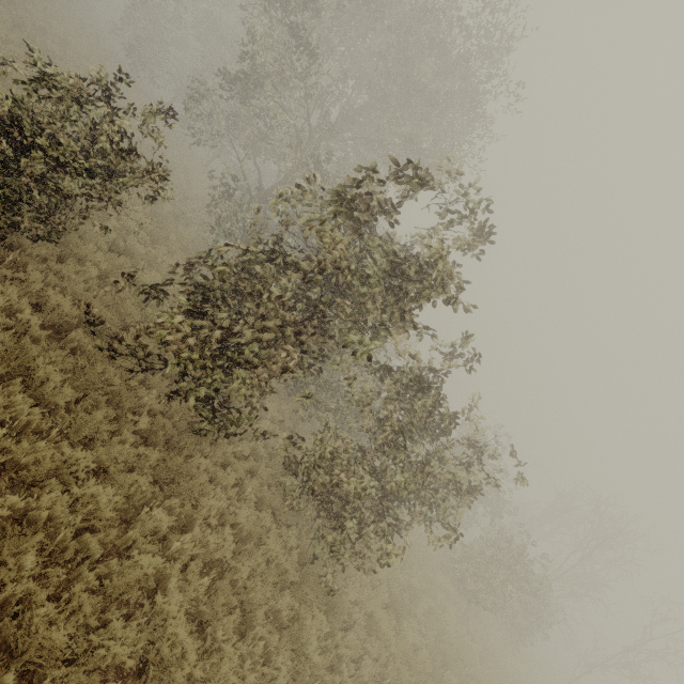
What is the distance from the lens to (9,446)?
448 centimetres

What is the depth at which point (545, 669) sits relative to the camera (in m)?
22.8

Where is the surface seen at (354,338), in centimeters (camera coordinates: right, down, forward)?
(16, -5, 441)

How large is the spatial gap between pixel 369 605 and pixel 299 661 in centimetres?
300

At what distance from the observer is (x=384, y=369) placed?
748cm

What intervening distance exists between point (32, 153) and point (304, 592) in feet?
29.0

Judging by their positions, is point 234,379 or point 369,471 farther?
point 369,471

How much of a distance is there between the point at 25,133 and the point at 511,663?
26.2m

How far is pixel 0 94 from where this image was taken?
4102mm

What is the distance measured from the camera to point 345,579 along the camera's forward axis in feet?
30.8

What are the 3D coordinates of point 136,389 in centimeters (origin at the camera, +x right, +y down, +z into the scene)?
(-438, 101, 729)

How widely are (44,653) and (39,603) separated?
48cm

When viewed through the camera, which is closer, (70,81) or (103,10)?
(70,81)

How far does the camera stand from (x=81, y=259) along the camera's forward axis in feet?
27.1

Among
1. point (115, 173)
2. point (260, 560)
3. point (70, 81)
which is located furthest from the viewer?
point (260, 560)

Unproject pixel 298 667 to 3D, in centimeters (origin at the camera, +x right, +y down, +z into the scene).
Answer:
(-78, 587, 616)

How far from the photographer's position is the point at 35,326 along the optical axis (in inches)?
230

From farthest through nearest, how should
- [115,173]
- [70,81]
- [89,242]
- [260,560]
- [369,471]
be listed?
[89,242] → [369,471] → [260,560] → [115,173] → [70,81]

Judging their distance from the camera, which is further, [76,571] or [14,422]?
[14,422]

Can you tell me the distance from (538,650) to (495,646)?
13.1 m

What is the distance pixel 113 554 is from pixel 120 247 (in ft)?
28.1

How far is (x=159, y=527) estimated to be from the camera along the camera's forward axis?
5430 millimetres

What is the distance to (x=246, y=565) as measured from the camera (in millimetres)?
6258
